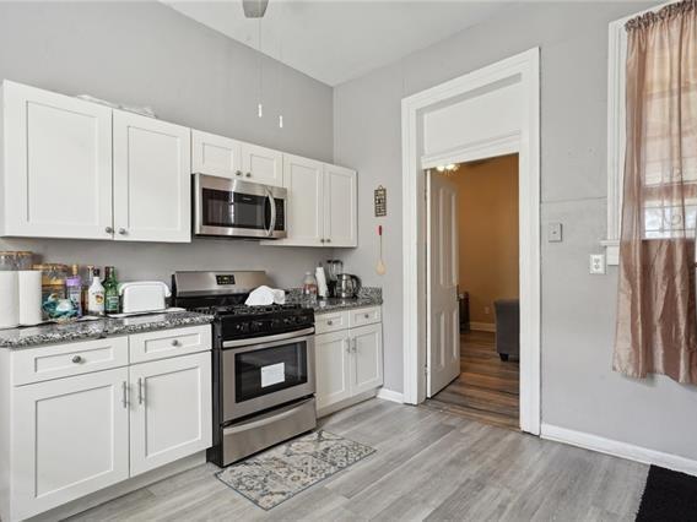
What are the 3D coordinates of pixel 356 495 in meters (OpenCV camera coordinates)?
(0.04, 1.21, 1.99)

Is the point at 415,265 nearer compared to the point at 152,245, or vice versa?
the point at 152,245

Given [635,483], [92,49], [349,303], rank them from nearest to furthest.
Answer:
[635,483]
[92,49]
[349,303]

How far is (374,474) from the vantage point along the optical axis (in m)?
2.19

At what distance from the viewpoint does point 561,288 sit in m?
2.54

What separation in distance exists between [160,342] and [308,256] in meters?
1.83

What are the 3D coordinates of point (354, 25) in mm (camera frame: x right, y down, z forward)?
(42, -1808, 2967)

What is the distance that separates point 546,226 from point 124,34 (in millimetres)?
3070

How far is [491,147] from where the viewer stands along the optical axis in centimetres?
297

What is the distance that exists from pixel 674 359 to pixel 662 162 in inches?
42.3

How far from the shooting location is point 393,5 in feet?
9.03

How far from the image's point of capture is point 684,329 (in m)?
2.04

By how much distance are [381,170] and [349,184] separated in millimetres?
330

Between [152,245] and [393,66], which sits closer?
[152,245]

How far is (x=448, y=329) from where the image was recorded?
3760mm

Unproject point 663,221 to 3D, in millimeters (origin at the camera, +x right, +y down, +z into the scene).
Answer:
(1707, -216, 2085)

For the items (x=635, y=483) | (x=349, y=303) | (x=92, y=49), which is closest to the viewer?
(x=635, y=483)

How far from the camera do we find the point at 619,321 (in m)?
2.25

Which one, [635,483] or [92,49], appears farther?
[92,49]

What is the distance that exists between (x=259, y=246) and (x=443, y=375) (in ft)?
6.82

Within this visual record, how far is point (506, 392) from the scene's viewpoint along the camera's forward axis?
11.5ft

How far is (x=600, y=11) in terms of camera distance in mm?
2366

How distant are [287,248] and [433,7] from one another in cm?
220
